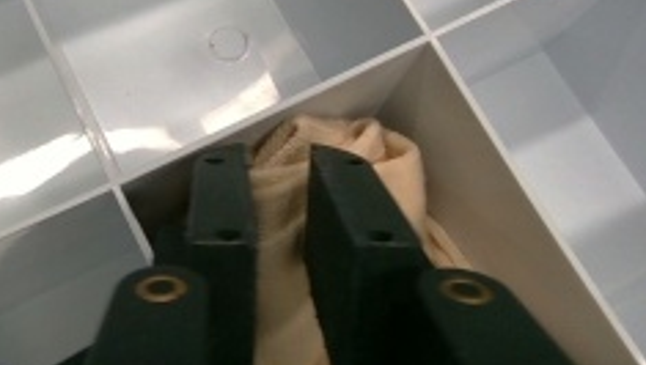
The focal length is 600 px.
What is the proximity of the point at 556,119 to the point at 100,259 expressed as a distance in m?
0.126

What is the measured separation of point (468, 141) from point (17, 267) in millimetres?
87

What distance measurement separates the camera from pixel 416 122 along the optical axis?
125 millimetres

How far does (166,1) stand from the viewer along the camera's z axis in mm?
161

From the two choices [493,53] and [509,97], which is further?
[509,97]

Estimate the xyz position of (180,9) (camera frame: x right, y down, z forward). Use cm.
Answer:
(-4.0, -4.8, 16.1)

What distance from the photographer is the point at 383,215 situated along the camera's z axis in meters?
0.077

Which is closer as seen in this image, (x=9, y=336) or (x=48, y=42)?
(x=48, y=42)

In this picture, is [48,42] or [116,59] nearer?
[48,42]

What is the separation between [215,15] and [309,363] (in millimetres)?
105

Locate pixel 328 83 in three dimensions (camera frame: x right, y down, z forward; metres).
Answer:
(0.001, -0.017, 0.104)

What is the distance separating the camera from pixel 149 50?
157mm

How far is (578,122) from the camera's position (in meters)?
0.175

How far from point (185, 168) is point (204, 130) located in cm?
5.8

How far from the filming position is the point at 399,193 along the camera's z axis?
0.117 meters

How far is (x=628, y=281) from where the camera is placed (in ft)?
0.543

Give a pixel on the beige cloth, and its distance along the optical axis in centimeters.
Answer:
(284, 297), 9.5 centimeters

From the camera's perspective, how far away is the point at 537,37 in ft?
0.519
